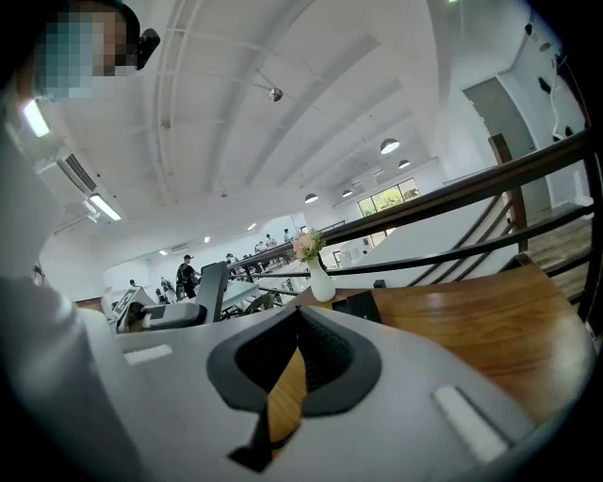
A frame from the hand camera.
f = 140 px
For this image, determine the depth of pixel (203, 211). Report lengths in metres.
Approx. 4.579 m
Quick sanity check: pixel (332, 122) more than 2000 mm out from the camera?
Yes
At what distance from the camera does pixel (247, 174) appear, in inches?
Approx. 185.1 in
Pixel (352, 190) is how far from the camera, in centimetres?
Approx. 674.3 cm
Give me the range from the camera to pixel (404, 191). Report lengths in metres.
Approx. 5.312 m
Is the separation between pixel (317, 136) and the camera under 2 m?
No
